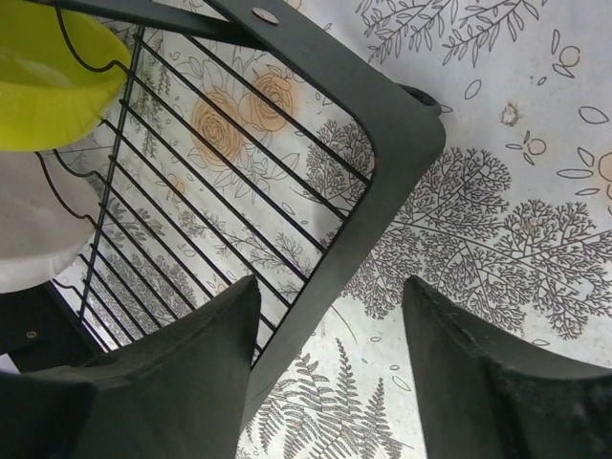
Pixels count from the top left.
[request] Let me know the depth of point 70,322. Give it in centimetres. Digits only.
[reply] 32
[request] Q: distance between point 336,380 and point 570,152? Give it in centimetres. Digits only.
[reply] 15
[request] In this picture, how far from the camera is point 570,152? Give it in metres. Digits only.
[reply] 0.13
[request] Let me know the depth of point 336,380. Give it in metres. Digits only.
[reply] 0.21
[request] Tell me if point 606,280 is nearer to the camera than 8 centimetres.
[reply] no
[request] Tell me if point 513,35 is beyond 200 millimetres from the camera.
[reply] no
